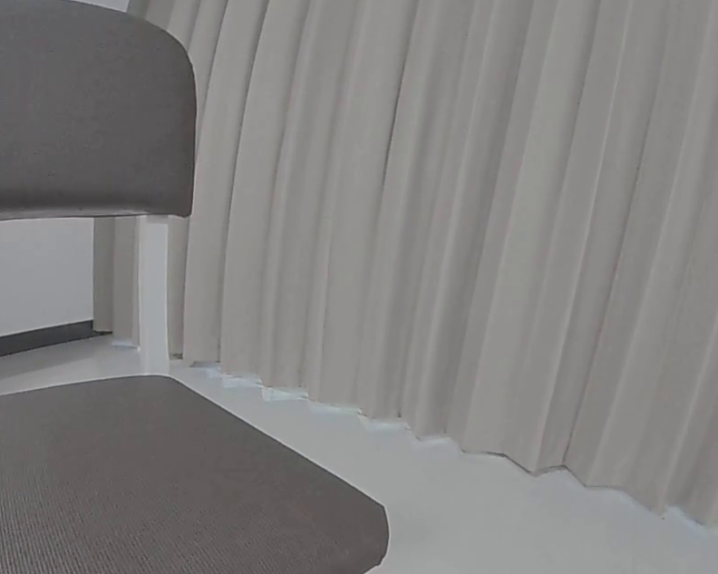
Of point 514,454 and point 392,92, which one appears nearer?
point 514,454

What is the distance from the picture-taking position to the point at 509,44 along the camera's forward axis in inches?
53.71

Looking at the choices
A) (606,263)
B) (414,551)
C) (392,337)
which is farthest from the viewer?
(392,337)

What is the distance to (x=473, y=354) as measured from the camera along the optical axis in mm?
1385

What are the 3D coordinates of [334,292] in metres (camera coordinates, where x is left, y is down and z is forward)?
(0.084, 0.017, 1.638)

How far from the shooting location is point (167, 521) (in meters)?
0.233

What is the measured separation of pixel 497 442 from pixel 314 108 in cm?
129.2

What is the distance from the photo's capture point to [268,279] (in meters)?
1.773

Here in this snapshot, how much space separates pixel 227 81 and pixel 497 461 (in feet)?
5.689

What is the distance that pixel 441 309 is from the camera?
140.8 centimetres

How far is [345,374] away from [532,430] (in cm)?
68.8

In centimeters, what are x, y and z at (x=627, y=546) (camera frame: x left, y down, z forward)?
(-64.6, 60.2, 88.5)

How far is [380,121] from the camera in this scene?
1.598m

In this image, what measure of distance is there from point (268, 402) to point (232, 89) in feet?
3.949

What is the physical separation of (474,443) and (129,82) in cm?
127.5

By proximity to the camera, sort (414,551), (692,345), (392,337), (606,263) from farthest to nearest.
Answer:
1. (392,337)
2. (606,263)
3. (692,345)
4. (414,551)

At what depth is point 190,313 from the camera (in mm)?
1968

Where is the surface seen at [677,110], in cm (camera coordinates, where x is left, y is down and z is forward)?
(-80.8, -53.9, 111.0)

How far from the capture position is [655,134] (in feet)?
3.836

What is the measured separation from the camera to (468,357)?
1.400m

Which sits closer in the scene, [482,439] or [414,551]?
[414,551]

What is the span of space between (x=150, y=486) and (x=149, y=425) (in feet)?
0.327
